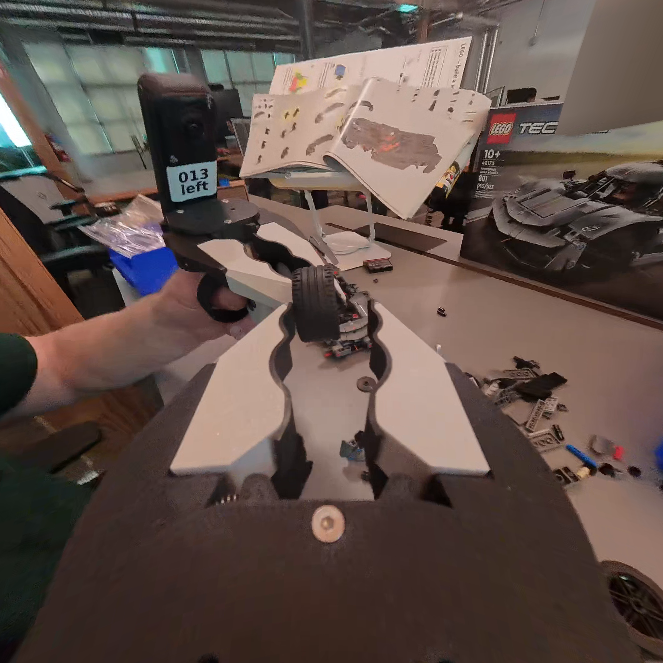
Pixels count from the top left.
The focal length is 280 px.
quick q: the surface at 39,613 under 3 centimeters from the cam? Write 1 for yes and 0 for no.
0
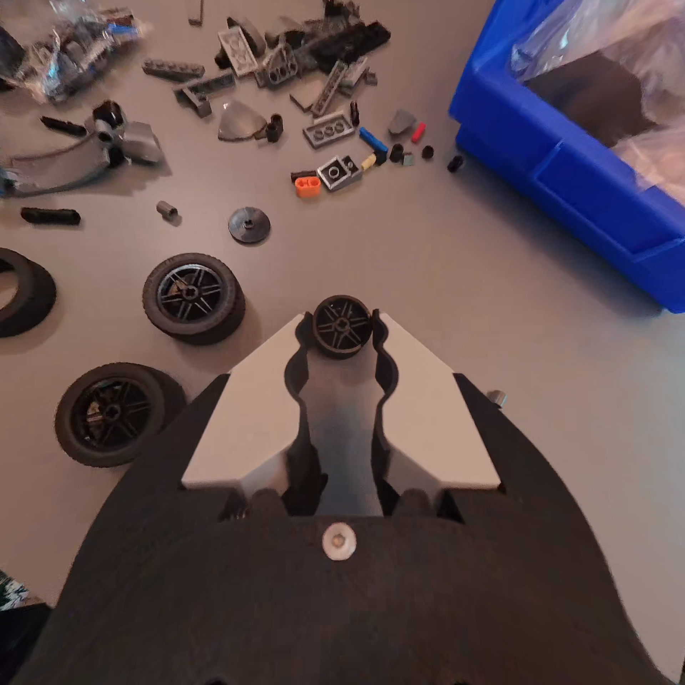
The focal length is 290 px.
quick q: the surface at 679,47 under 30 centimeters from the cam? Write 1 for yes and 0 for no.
1
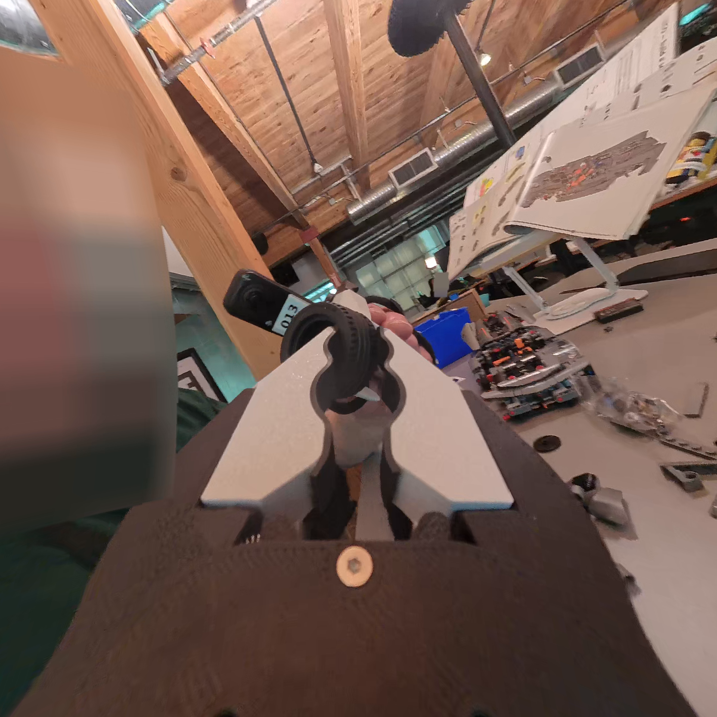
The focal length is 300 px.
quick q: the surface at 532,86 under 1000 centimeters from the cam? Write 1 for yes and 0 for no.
1
